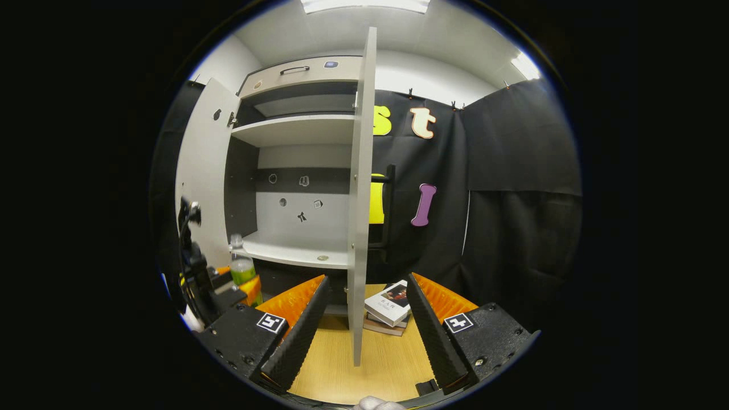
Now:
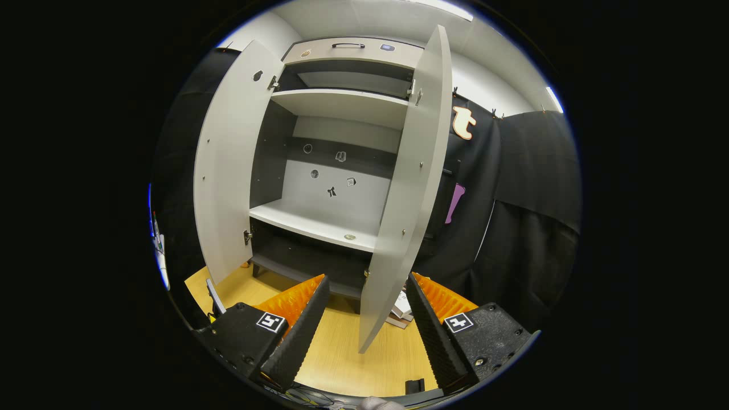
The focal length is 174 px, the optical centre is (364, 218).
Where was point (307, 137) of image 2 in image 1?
[271, 167]
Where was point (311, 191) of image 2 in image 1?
[282, 219]
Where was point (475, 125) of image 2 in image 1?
[436, 122]
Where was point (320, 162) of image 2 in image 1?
[287, 189]
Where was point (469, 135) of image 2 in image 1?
[430, 134]
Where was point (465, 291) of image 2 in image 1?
[461, 286]
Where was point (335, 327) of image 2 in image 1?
[332, 345]
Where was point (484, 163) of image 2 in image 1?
[449, 158]
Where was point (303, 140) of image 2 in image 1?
[268, 171]
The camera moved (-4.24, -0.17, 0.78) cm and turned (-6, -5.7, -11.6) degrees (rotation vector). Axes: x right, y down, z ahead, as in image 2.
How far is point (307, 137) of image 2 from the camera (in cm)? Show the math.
In image 1: (271, 167)
Lens distortion: too large to triangulate
Depth by eye ~ 66.0 cm
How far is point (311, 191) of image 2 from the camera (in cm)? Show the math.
In image 1: (282, 219)
Lens distortion: too large to triangulate
Depth by eye ~ 74.6 cm
